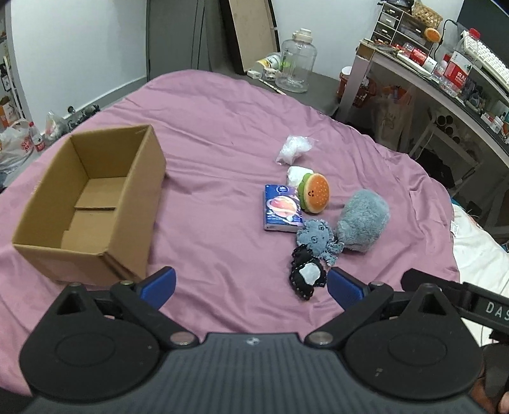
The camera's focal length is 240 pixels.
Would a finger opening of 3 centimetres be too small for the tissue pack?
Yes
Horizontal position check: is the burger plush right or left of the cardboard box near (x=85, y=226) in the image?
Right
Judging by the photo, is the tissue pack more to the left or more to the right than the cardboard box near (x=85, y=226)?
Right
